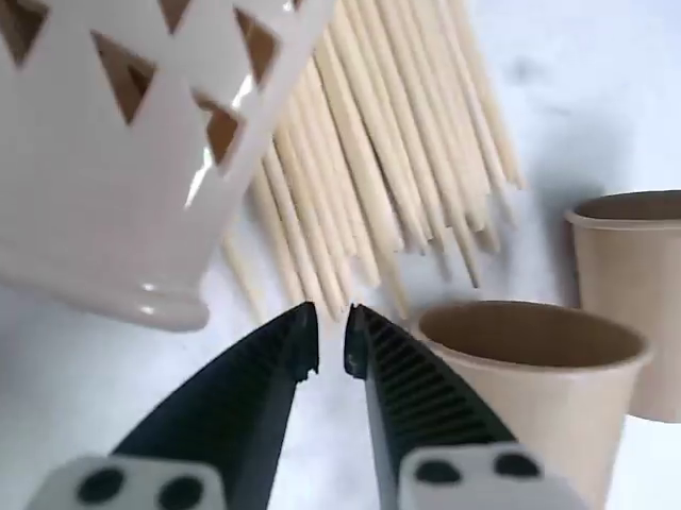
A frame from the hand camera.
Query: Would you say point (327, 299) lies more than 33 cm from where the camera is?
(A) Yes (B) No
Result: (B)
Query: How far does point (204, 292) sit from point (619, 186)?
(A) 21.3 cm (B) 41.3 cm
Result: (A)
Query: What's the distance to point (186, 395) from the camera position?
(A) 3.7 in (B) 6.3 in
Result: (A)
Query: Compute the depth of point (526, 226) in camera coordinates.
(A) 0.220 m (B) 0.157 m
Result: (A)
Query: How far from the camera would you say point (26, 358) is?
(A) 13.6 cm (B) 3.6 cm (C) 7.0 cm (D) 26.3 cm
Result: (A)
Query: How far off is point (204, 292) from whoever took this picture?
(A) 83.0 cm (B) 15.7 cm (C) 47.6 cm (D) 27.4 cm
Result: (B)
